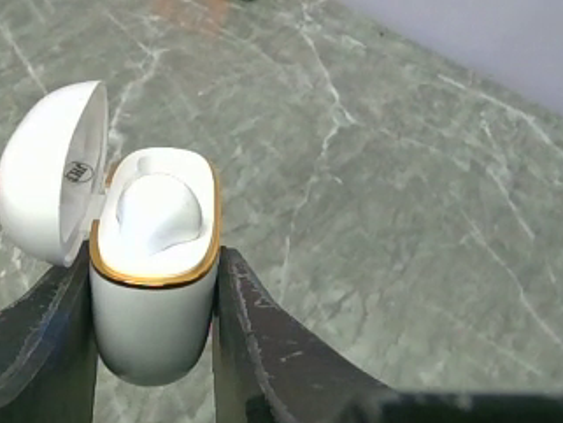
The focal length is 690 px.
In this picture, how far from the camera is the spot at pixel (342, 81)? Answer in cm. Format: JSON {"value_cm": 68.2}
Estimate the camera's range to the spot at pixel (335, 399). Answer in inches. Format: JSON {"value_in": 2.9}
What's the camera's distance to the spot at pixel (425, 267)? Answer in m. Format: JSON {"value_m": 0.517}
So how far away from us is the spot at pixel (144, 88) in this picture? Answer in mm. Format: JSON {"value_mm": 612}
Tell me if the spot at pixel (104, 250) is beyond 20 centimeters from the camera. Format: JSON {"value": false}
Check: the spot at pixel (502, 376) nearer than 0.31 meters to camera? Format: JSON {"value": false}
